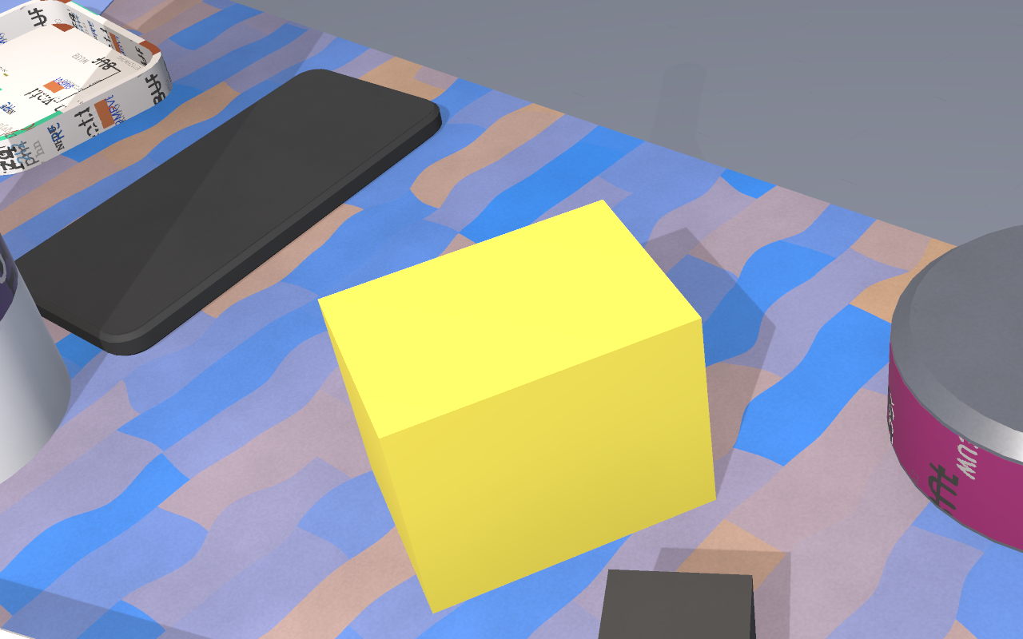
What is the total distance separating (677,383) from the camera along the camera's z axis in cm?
28.4

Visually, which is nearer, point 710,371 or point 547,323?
point 547,323

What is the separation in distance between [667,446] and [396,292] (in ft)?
0.231

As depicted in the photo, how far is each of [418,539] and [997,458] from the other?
122 mm

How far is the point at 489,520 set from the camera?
0.943 feet

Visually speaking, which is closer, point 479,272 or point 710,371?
point 479,272

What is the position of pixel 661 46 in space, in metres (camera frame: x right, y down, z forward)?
(0.248, -0.452, 2.172)

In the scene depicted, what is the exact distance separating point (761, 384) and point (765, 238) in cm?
6.3

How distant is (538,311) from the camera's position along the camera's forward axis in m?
0.285

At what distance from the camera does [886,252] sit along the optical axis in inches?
14.64

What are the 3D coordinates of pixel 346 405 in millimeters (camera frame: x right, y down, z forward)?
(-45, 23, 357)

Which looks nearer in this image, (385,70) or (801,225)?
(801,225)

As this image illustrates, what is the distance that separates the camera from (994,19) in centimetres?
207.4

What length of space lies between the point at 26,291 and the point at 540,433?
168 mm

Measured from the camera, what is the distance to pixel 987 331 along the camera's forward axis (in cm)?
29.0

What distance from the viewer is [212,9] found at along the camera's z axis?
0.569 metres

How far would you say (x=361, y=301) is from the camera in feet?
0.978

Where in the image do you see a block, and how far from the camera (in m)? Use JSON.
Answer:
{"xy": [526, 399], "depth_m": 0.271}
